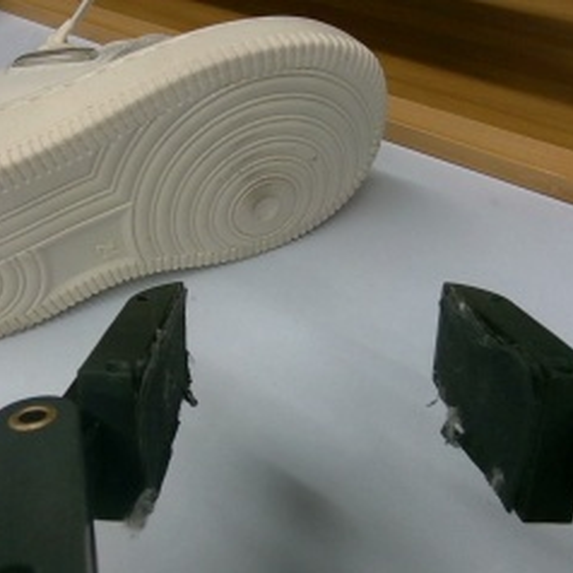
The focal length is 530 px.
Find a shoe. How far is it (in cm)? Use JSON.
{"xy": [95, 167], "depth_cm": 13.5}
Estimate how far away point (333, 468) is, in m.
0.14
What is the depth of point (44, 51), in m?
0.15
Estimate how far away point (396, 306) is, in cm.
16.9
